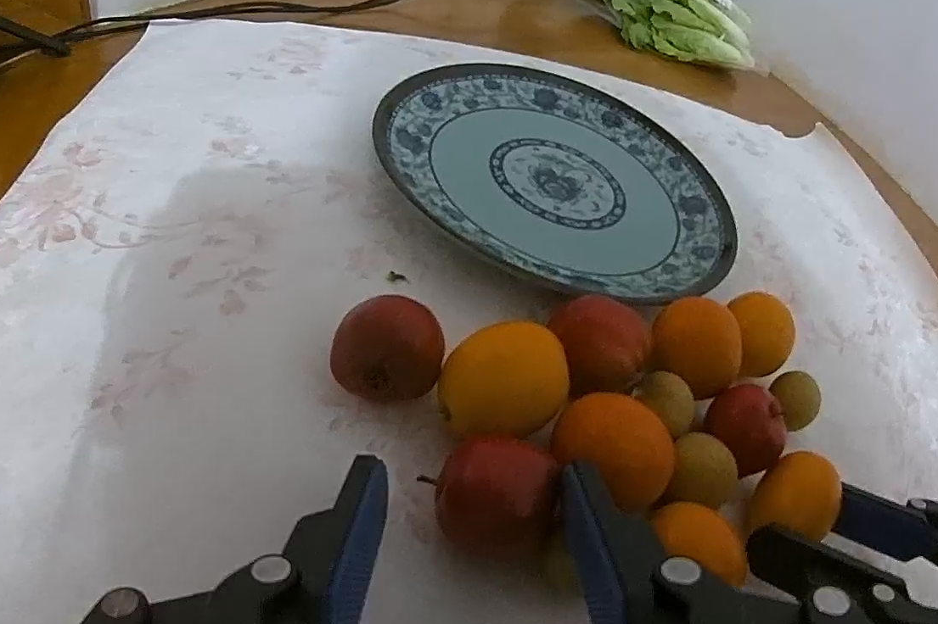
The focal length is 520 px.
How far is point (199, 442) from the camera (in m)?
0.128
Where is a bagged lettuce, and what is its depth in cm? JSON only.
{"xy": [663, 13], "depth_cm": 42.5}
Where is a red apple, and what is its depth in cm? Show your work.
Pixel: (498, 487)
Edges: (436, 487), (554, 507)
Span in the image = sqrt((554 - 436)^2 + (507 - 487)^2) = 120 px
Real span ≈ 2.8 cm
Distance from the camera = focal length * real span / span in the image = 520 * 2.8 / 120 = 12.1 cm
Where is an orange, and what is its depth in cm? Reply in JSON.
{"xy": [616, 433], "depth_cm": 12.7}
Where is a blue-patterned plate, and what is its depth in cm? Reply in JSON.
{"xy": [545, 173], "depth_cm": 23.4}
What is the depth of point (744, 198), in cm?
28.2
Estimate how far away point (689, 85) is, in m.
0.407
